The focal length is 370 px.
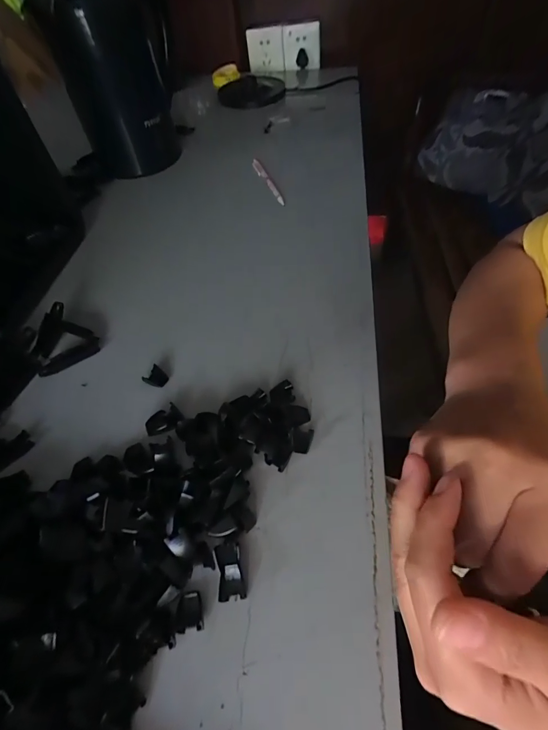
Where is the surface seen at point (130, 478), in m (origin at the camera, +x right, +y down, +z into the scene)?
(-0.120, 0.095, 0.307)

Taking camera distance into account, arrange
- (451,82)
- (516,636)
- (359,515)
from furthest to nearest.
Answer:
(451,82), (359,515), (516,636)

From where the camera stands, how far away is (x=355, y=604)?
0.250 m

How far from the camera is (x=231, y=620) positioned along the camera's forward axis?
0.820 ft

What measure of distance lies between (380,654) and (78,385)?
1.142 ft

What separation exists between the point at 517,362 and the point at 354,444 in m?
0.144

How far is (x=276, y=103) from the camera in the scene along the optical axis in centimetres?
79.0

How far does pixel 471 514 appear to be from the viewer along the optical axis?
162mm

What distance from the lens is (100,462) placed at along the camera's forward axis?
1.061 ft

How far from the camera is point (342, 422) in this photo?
0.331m

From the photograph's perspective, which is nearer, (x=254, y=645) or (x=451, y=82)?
(x=254, y=645)

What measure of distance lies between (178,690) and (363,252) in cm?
87.4

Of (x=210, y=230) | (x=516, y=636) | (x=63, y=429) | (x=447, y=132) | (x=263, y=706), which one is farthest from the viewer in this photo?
(x=447, y=132)

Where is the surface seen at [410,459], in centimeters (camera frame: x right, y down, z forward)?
(6.4, 4.5, 17.3)

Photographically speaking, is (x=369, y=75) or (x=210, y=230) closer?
(x=210, y=230)

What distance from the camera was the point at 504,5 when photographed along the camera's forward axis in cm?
90.0

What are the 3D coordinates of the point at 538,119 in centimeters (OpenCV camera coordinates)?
(59.3, -55.2, 82.3)

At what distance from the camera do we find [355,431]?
12.83 inches

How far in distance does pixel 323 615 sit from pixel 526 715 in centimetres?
14.4

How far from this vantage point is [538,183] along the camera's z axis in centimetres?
81.9

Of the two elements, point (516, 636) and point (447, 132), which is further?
point (447, 132)

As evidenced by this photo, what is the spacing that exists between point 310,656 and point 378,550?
0.266 feet

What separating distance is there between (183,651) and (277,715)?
0.224ft
